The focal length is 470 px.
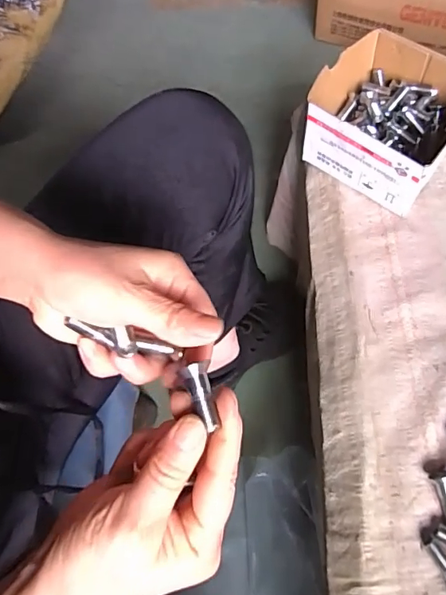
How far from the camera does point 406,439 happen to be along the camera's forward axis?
37.3 cm

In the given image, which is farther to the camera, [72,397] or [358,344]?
[72,397]

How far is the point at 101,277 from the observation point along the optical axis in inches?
10.06

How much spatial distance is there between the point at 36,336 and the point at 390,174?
34.8 cm

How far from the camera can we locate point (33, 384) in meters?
0.424

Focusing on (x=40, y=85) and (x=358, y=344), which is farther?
(x=40, y=85)

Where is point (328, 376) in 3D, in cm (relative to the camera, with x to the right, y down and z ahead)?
(9.3, 6.4, 41.0)

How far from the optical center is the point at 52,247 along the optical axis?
0.870 feet

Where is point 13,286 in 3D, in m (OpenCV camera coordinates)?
(-0.116, -0.010, 0.280)

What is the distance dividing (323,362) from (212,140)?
0.214m

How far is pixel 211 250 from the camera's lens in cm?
44.9

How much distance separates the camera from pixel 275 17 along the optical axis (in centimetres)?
109.3

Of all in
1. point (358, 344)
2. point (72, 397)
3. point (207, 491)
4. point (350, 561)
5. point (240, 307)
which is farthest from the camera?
point (240, 307)

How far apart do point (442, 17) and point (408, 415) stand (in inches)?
33.76

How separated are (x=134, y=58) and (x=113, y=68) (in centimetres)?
6.3

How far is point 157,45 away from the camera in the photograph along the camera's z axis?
108.6 centimetres

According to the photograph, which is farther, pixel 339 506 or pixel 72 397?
pixel 72 397

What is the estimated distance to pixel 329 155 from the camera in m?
0.451

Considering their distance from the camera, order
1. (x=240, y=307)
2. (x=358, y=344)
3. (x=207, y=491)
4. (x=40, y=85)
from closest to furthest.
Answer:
1. (x=207, y=491)
2. (x=358, y=344)
3. (x=240, y=307)
4. (x=40, y=85)

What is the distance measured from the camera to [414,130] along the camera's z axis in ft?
1.484

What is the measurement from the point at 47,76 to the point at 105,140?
79.4 cm

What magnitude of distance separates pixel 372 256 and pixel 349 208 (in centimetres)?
5.9

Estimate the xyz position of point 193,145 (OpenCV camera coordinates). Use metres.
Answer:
(-0.022, -0.126, 0.369)
